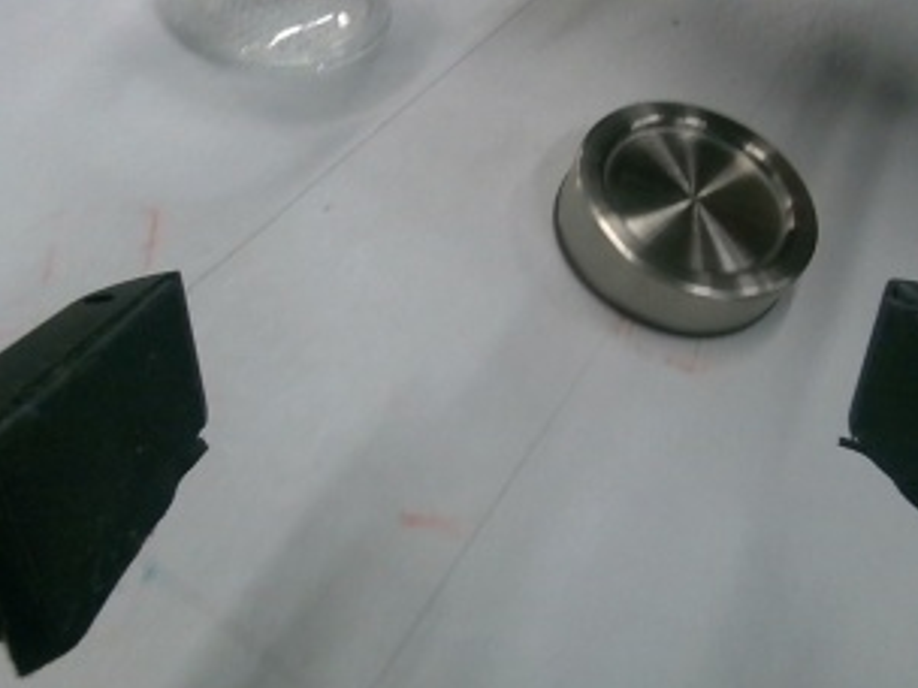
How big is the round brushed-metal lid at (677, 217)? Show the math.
Physical span ≈ 6.8 cm
Opposite edges: (576, 166), (797, 277)
Span in the image = √((797 - 576)² + (277 - 166)²) = 247 px
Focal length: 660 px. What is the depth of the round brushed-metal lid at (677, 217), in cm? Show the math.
Distance = focal length × physical span / span in the image = 660 × 6.8 / 247 = 18.2 cm
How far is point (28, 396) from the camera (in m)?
0.058
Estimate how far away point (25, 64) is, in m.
0.190
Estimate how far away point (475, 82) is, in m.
0.218
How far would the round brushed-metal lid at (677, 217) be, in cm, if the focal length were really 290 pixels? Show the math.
Distance = focal length × physical span / span in the image = 290 × 6.8 / 247 = 8.0 cm
